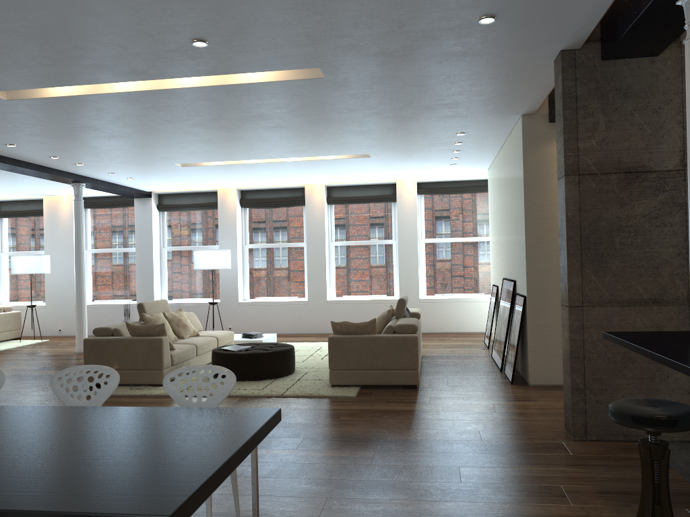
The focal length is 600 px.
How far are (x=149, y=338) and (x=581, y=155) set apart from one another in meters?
5.06

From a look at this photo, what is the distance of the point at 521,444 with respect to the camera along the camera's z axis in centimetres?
450

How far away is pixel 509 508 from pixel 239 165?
23.8ft

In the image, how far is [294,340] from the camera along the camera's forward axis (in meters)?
11.0

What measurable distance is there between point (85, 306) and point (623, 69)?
354 inches

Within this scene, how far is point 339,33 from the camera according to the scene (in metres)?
4.16

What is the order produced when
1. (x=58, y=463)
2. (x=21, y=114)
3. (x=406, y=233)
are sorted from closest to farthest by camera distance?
(x=58, y=463) → (x=21, y=114) → (x=406, y=233)

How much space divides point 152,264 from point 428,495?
10114 mm

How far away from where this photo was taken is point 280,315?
12.1 m

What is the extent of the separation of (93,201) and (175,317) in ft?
19.0

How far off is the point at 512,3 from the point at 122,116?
421 centimetres

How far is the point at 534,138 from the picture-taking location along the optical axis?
6.60 meters

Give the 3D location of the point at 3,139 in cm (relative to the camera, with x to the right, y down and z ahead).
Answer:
(-408, -143, 715)

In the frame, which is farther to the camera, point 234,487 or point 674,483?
point 674,483

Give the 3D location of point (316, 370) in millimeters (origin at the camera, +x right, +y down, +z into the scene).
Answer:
(-370, 1451, 7727)

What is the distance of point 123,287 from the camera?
12969 mm

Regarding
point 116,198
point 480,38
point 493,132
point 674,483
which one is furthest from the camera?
point 116,198

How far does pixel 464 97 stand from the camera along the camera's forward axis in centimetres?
587

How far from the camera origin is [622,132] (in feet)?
14.8

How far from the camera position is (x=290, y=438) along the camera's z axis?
4810 mm

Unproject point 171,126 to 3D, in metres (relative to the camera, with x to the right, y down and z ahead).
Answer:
(-1.95, -1.49, 6.72)

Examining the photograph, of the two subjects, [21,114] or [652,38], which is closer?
[652,38]
